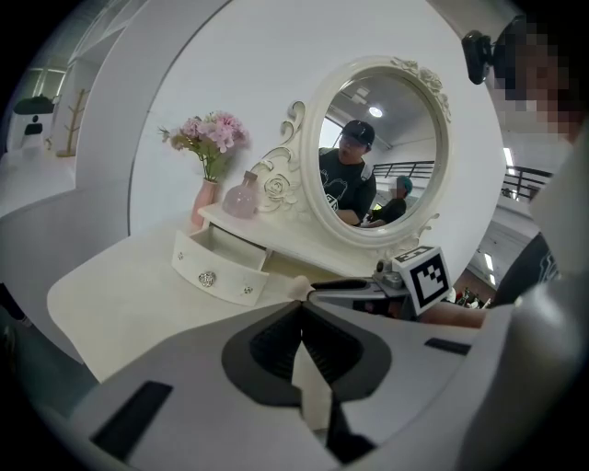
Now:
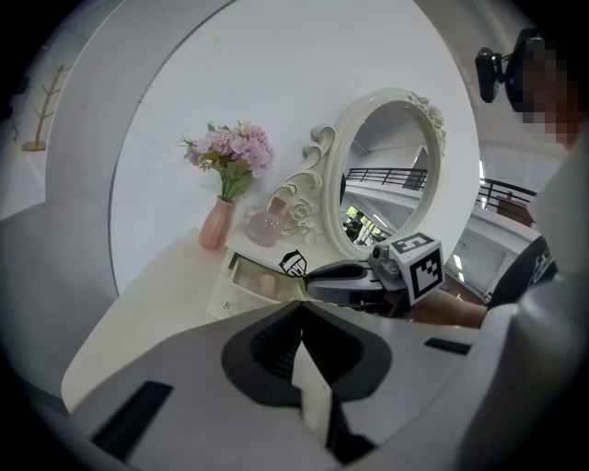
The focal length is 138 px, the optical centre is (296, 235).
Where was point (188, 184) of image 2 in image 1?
[186, 172]
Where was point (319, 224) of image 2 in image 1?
[302, 200]
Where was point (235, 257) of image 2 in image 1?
[210, 226]
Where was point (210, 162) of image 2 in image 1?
[182, 144]
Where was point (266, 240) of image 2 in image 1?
[241, 212]
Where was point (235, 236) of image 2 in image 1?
[210, 207]
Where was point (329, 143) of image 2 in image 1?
[301, 117]
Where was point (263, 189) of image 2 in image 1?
[246, 169]
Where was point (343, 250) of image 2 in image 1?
[330, 227]
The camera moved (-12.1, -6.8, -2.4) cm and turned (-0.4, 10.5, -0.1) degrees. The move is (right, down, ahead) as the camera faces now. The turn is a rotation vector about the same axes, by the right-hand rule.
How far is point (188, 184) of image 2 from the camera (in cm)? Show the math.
Match in image 1: (186, 172)
Lens distortion: too large to triangulate
Depth by eye: about 31.3 cm
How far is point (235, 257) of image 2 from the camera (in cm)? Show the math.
Match in image 1: (210, 226)
Lens distortion: too large to triangulate
Depth by eye: about 27.4 cm
